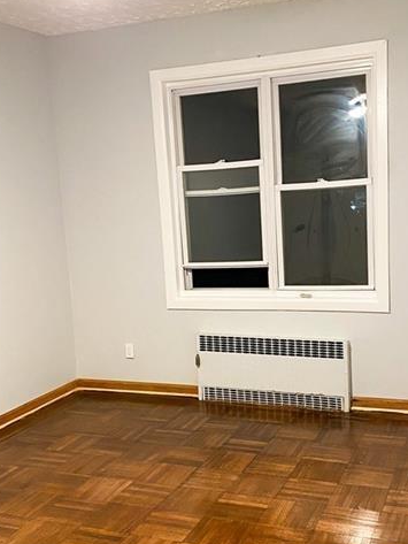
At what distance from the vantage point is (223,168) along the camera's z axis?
169 inches

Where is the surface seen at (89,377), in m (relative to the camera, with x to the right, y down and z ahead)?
(-0.85, 0.78, 4.80)

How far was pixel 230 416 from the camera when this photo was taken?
13.2ft

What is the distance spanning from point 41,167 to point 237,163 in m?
1.35

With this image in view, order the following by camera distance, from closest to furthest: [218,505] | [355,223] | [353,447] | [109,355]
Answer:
[218,505], [353,447], [355,223], [109,355]

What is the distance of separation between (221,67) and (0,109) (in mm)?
1404

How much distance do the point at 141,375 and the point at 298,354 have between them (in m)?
1.22

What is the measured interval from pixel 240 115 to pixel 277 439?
2072 millimetres

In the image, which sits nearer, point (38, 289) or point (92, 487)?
point (92, 487)

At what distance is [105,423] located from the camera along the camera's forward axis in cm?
407

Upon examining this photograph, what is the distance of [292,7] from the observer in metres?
3.88

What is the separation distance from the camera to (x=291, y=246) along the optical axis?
4.20 metres

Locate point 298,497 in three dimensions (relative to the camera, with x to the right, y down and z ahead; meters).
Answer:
(0.43, 1.03, 2.88)

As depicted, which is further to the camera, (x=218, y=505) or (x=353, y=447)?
(x=353, y=447)

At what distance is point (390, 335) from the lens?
12.7ft

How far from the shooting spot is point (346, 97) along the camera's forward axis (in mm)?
3953

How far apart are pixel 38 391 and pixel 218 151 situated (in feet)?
6.67

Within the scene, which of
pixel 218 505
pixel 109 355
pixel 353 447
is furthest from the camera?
pixel 109 355

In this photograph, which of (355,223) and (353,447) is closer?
(353,447)

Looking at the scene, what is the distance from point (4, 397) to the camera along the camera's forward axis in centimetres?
413

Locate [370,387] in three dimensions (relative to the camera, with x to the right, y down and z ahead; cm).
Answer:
(104, 72, 395)

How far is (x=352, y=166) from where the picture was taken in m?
3.98

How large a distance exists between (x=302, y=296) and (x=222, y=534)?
1864 mm
